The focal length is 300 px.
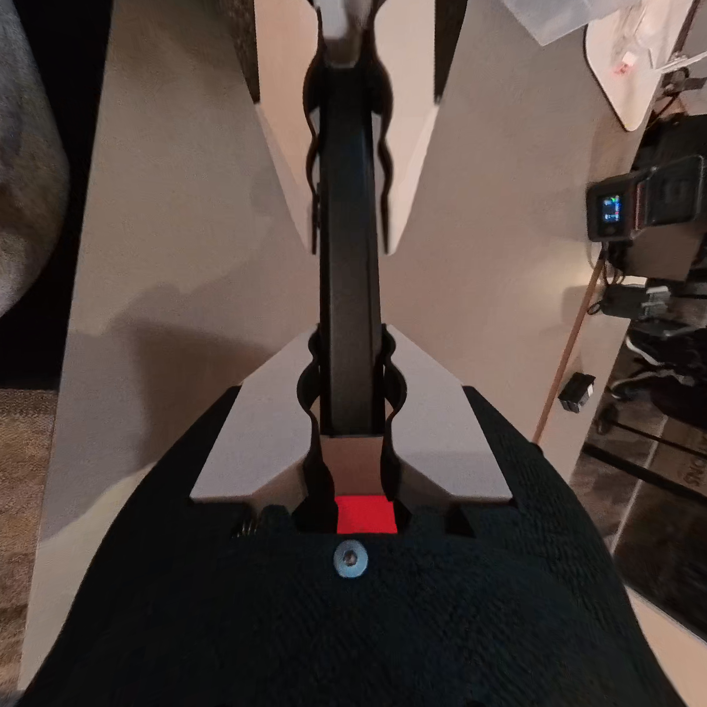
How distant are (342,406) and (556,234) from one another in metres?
0.432

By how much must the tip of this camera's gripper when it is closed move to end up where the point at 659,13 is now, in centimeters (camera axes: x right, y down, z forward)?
(37.4, -40.1, 20.9)

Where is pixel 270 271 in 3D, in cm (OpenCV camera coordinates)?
(-6.7, -6.6, 24.0)

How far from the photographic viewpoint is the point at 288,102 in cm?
12.5

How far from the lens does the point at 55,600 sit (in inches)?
8.80

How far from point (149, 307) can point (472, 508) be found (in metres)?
0.233

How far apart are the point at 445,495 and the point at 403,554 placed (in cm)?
1.8

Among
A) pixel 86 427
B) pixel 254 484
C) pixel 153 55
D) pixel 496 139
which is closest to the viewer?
pixel 254 484

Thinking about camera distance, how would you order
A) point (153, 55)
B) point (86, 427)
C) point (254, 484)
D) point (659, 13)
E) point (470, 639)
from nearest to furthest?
1. point (470, 639)
2. point (254, 484)
3. point (153, 55)
4. point (86, 427)
5. point (659, 13)

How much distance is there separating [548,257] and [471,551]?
1.475 feet

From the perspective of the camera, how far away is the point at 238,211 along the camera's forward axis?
22.0 centimetres

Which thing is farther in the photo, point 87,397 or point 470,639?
point 87,397

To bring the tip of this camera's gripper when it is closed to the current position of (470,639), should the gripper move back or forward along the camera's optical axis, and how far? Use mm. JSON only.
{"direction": "back", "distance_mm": 112}

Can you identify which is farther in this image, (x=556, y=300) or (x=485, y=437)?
(x=556, y=300)

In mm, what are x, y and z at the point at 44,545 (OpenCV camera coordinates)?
(-222, 138, 213)

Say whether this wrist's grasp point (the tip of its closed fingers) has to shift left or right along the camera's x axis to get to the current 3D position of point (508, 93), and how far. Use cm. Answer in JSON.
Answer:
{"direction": "right", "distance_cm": 15.9}

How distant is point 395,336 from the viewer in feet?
0.394

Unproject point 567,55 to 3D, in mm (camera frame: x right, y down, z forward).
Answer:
(237, -329, 328)

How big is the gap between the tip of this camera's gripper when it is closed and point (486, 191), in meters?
0.274

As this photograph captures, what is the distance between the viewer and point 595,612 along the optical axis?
47 millimetres

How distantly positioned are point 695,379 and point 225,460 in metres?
2.545

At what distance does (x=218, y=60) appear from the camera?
0.194 metres

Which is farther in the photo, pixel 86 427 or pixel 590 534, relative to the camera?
pixel 86 427

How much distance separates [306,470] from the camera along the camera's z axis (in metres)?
0.071

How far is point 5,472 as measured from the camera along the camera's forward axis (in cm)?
74.4

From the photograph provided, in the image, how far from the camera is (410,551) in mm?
51

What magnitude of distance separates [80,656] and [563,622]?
0.070 metres
